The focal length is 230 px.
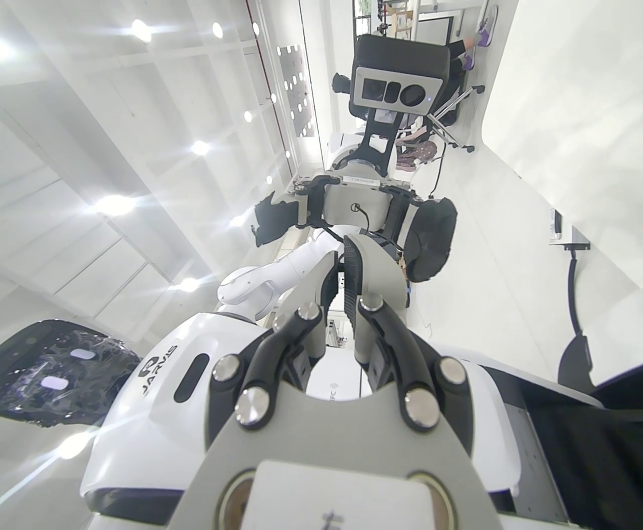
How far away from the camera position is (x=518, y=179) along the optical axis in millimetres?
1416

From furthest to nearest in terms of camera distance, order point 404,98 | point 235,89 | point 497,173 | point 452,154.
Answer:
point 235,89, point 452,154, point 497,173, point 404,98

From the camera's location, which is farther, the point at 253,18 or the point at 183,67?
the point at 253,18

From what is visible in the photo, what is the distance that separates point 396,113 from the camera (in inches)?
8.04

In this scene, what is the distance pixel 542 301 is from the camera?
1188mm

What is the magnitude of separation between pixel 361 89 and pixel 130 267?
5.787 m

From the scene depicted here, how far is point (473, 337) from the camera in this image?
6.284 ft

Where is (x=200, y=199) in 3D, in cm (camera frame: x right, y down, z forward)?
(-314.6, -109.3, 498.3)

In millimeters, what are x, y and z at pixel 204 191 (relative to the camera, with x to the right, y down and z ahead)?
(-3094, -1270, 5063)

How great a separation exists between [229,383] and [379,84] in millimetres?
195

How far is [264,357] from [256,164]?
712.3 centimetres

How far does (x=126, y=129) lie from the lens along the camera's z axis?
150.76 inches

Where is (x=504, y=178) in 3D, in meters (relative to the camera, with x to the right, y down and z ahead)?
(1.148, -0.486, 1.573)

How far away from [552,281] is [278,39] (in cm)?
792.7

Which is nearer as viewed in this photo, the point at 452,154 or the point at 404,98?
the point at 404,98

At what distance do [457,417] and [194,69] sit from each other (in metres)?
6.640

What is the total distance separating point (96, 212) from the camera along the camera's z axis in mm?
3820

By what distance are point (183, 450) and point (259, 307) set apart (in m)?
0.290

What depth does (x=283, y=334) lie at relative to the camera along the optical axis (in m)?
0.080

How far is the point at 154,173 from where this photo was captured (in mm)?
4245

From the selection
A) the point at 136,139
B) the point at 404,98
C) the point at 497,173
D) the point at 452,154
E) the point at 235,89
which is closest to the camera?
the point at 404,98

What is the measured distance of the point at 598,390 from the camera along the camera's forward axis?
52.2 centimetres

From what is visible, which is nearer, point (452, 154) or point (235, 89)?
point (452, 154)
